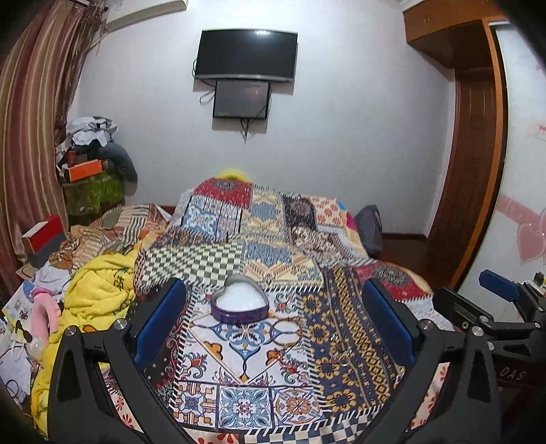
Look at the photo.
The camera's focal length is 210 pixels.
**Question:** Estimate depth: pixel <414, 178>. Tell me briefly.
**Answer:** Around 1694mm.

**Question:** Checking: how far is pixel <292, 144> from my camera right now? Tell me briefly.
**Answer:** I'd say 1525mm.

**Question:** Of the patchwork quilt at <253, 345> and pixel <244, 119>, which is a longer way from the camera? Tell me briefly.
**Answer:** Farther: pixel <244, 119>

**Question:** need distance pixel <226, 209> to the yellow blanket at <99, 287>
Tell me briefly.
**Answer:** Best guess: 547mm.

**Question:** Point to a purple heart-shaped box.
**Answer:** <240, 305>

